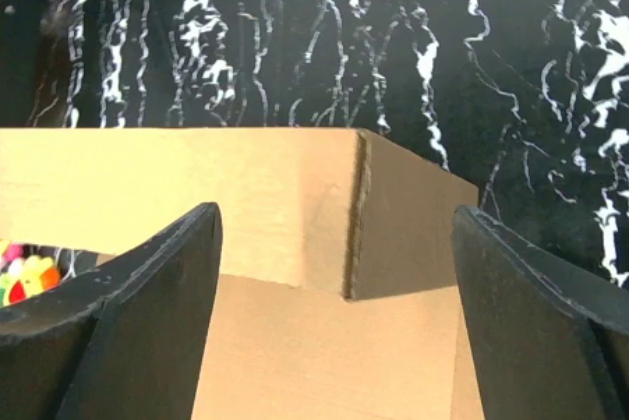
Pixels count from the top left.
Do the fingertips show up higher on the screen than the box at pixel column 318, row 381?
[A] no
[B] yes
[B]

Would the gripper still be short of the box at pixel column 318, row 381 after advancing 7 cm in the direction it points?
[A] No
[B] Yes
[A]

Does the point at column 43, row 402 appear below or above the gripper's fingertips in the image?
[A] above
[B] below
[B]

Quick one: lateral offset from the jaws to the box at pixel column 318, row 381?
14 mm left

